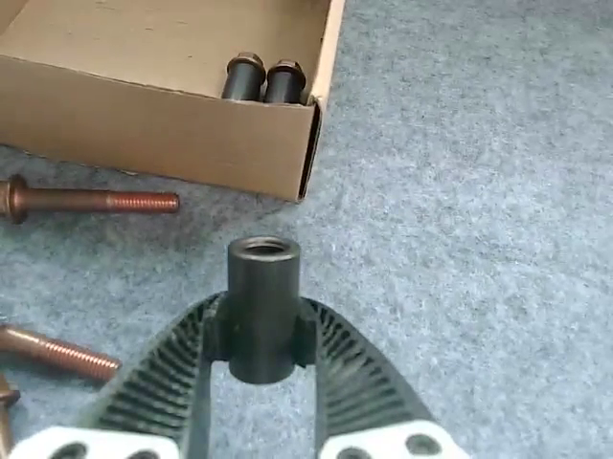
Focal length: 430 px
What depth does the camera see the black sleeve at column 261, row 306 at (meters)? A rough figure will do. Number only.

0.11

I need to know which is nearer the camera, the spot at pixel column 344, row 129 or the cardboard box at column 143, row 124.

cardboard box at column 143, row 124

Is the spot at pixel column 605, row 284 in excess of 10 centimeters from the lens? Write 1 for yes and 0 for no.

1

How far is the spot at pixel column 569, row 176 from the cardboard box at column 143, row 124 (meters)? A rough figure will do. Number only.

0.21

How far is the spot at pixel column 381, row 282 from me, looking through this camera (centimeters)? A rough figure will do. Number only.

19

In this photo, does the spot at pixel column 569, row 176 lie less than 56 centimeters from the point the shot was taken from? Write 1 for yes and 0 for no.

1

